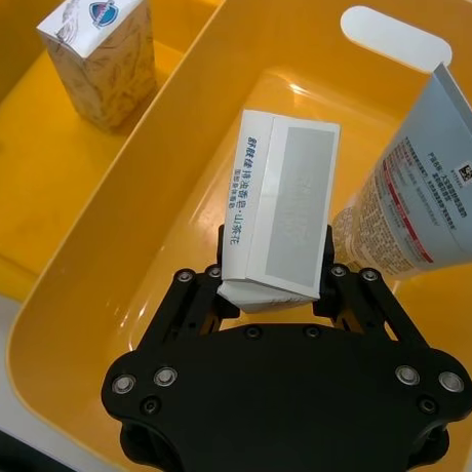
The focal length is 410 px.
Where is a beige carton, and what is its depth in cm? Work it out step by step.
Position in the image: (104, 67)
Edge pixels: (58, 74), (151, 30)
Apparent size = sqrt((151 - 58)^2 + (74 - 30)^2) = 103 px
Physical size: about 6.6 cm
Depth = focal length * physical size / apparent size = 410 * 6.6 / 103 = 26.3 cm
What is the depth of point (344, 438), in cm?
9.3
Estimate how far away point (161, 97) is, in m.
0.198
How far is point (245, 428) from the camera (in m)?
0.096
